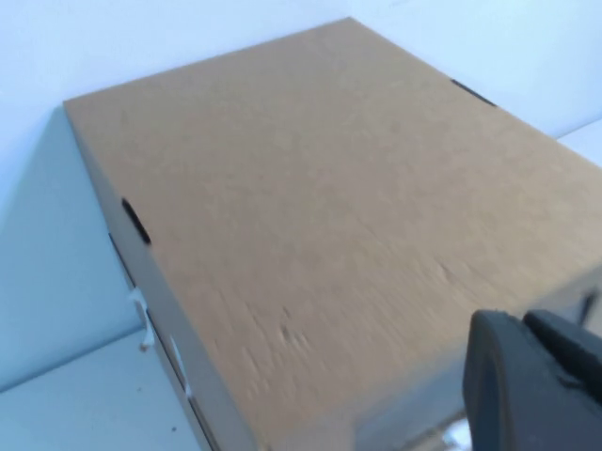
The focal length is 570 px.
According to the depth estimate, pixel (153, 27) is 463 mm from the camera.
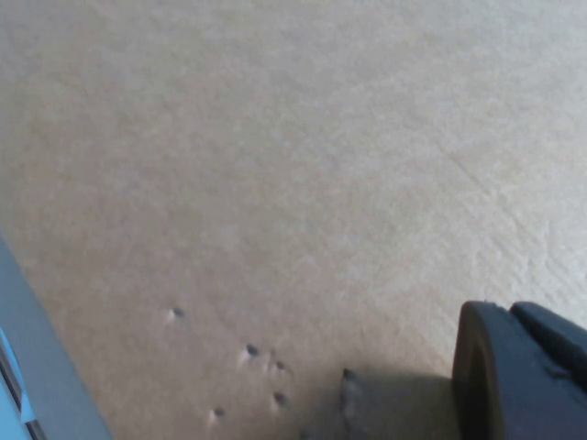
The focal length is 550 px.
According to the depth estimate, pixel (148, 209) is 131 mm from the camera.
